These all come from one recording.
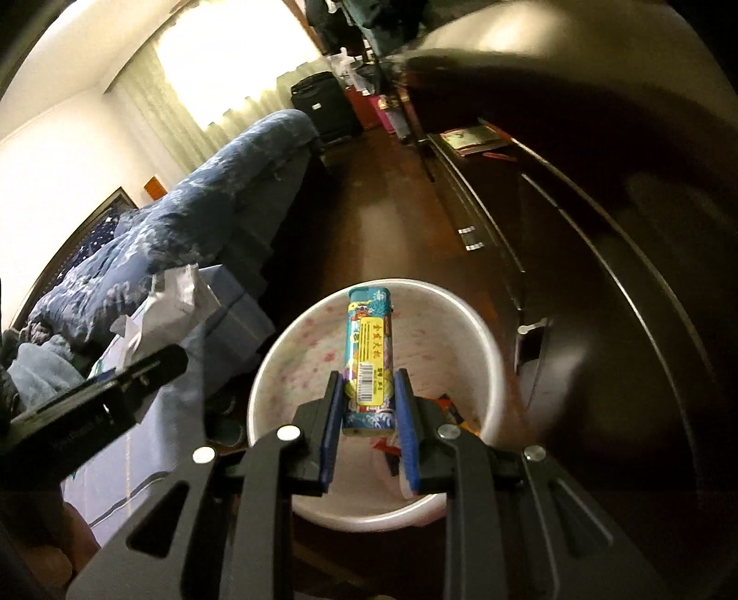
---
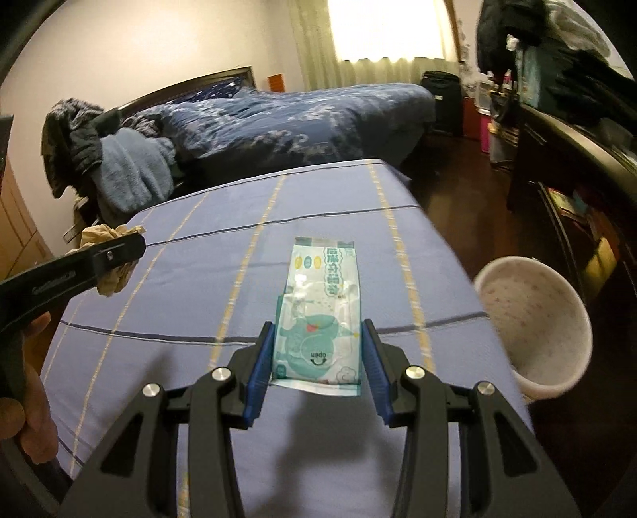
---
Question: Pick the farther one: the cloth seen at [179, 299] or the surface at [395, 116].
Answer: surface at [395, 116]

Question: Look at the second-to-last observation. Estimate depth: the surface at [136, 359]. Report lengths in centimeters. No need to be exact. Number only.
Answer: 11

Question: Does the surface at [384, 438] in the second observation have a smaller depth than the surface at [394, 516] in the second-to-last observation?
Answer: Yes

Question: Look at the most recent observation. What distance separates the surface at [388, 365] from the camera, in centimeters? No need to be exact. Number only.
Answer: 8

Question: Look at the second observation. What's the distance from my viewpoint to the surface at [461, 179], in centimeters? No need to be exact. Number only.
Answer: 139

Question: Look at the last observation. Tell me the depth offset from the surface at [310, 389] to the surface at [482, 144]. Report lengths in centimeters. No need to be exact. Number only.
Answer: 164

